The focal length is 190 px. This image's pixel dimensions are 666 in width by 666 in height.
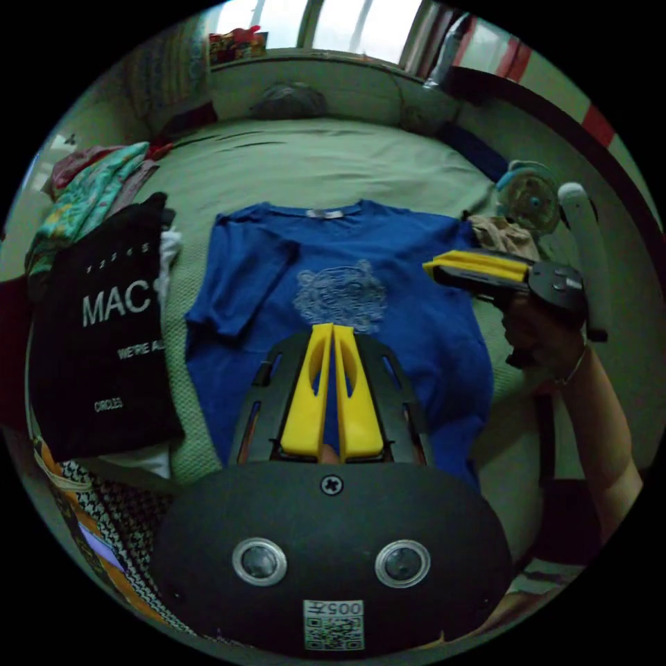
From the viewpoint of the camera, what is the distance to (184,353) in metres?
0.272

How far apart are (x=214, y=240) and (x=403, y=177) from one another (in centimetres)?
65.5

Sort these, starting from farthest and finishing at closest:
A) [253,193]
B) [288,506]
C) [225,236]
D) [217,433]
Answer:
1. [253,193]
2. [225,236]
3. [217,433]
4. [288,506]

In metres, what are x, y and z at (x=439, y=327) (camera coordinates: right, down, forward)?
(0.203, -0.024, 0.352)

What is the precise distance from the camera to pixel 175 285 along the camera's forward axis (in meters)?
0.293

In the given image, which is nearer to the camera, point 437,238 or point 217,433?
point 217,433

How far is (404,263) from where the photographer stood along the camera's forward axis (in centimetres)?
37.9

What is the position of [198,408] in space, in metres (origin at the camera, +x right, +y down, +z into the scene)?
(-0.230, 0.114, 0.260)

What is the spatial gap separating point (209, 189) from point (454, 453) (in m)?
0.882

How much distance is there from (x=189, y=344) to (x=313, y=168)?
1.992ft

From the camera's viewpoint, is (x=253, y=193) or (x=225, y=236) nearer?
(x=225, y=236)

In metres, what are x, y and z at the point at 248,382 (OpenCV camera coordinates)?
(-0.138, 0.067, 0.278)

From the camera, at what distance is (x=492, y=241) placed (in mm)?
388

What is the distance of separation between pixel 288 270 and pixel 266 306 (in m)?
0.083

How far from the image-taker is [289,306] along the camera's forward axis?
12.49 inches

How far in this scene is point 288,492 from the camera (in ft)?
0.145

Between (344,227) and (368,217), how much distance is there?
84 mm

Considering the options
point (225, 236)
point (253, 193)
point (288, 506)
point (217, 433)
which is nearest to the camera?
point (288, 506)

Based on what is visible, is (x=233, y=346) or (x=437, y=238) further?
(x=437, y=238)

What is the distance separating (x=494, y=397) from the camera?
1.114 feet

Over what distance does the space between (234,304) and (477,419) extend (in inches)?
19.84

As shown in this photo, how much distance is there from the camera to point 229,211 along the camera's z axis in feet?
1.203

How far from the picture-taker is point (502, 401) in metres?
0.345
